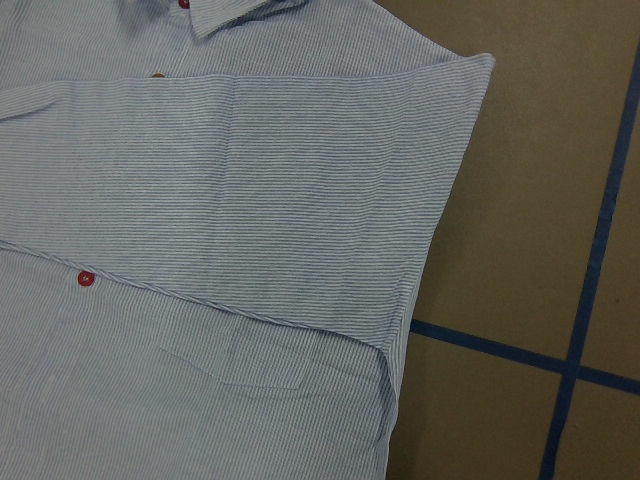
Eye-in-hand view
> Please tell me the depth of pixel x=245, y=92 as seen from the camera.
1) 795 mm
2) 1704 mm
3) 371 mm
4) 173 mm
3
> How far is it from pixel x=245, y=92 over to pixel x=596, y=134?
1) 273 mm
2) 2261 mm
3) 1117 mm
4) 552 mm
1
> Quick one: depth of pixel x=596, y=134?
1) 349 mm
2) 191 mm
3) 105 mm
1
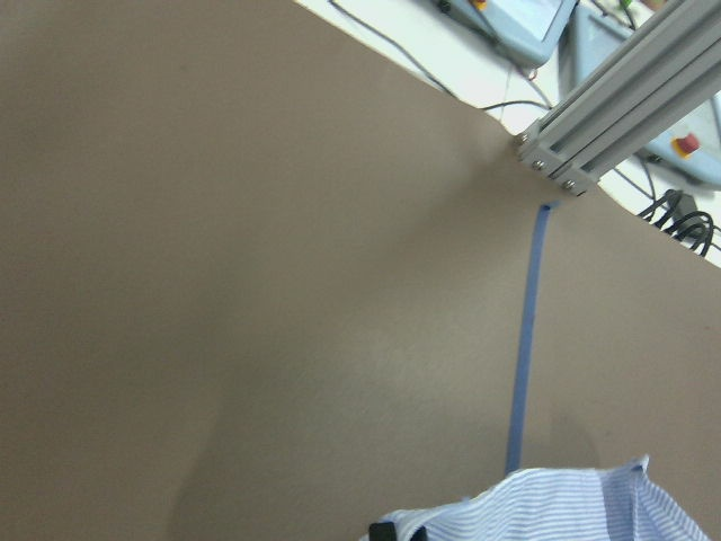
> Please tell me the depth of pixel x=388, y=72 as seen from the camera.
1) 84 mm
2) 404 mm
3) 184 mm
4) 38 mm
2
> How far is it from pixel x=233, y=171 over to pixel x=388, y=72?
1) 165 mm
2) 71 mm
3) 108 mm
1
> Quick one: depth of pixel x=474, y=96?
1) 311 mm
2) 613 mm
2
